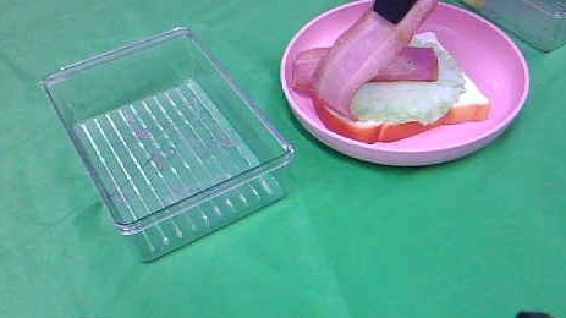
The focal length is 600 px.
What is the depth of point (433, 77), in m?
0.51
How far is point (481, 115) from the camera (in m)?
0.51
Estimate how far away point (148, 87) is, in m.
0.55
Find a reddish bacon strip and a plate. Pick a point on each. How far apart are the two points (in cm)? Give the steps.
Reddish bacon strip: pixel (373, 42), depth ≈ 46.2 cm
Plate: pixel (487, 54), depth ≈ 55.1 cm
Difference across the image ≈ 11.4 cm
Depth difference = 55.1 − 46.2 = 8.9 cm
Distance = √(difference across the image² + depth difference²) = √(11.4² + 8.9²) = 14.5 cm
